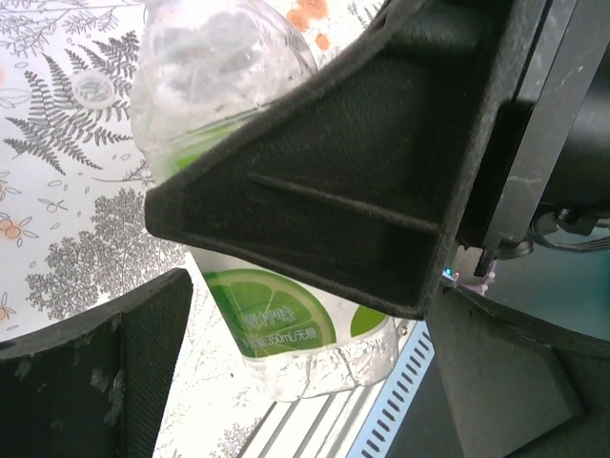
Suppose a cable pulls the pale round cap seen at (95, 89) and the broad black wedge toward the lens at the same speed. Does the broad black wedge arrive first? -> Yes.
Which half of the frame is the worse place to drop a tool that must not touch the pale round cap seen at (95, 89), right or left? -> Left.
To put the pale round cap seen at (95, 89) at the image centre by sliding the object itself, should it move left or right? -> Right.
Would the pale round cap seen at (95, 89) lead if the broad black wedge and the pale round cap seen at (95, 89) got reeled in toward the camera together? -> No.
